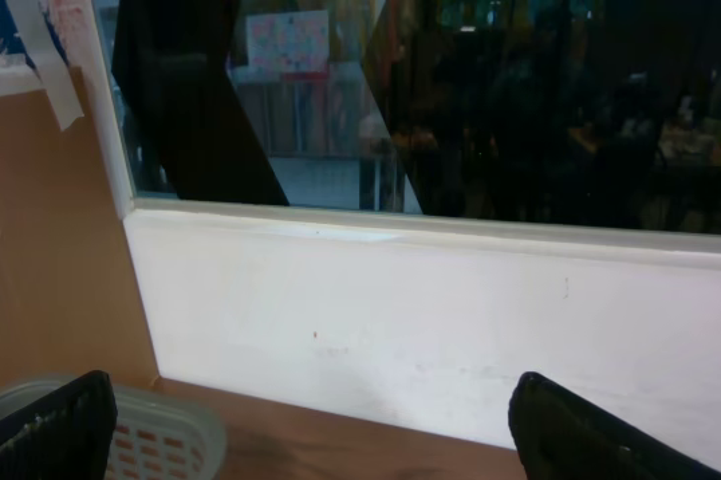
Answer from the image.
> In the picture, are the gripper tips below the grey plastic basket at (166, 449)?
no
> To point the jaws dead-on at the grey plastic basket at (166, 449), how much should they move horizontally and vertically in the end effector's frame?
left by 15.4 cm; down by 33.8 cm
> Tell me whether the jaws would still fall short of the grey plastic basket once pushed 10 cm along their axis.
yes
